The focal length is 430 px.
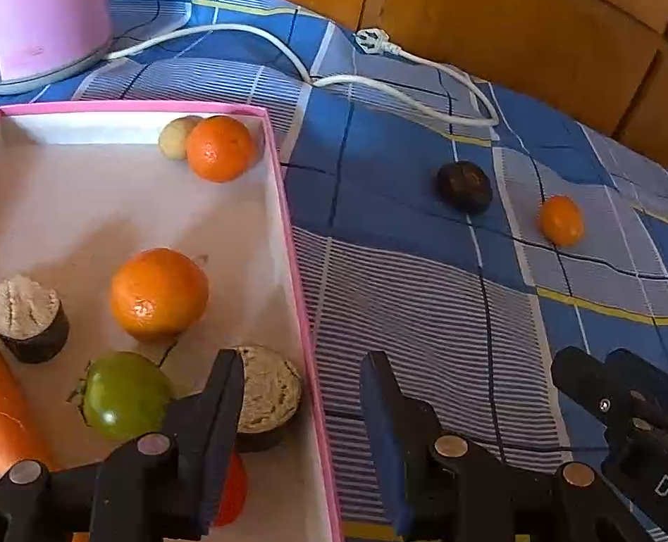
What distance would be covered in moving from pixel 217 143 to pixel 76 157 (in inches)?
3.88

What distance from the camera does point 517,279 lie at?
0.868 feet

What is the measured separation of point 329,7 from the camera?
43.0 centimetres

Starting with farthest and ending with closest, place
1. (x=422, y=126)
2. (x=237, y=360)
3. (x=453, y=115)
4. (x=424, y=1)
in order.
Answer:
(x=424, y=1) → (x=453, y=115) → (x=422, y=126) → (x=237, y=360)

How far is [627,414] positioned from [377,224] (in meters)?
0.180

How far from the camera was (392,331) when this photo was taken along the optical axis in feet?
0.698

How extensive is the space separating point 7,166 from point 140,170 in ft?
0.307

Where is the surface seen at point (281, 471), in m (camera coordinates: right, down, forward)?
(-0.019, 0.076, 0.151)

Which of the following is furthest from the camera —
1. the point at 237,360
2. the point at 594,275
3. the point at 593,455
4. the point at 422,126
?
the point at 422,126

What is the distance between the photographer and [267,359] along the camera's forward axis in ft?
0.501

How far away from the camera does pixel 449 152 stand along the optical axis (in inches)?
13.12

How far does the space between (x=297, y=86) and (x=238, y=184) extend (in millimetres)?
118

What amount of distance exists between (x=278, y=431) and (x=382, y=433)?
0.205 ft

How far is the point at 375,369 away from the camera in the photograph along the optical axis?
111 millimetres

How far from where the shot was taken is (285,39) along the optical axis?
1.333ft

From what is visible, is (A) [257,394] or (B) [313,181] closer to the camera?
(A) [257,394]

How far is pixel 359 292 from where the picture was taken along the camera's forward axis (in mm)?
224

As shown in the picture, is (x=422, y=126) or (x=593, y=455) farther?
(x=422, y=126)

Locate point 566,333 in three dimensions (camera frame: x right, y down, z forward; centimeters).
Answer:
(14.8, 4.1, 24.4)

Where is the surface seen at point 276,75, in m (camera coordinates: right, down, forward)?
(-0.044, -0.154, 0.315)

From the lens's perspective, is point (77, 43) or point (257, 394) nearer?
point (257, 394)

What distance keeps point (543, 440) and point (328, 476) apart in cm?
12.4

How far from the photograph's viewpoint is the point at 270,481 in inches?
5.82
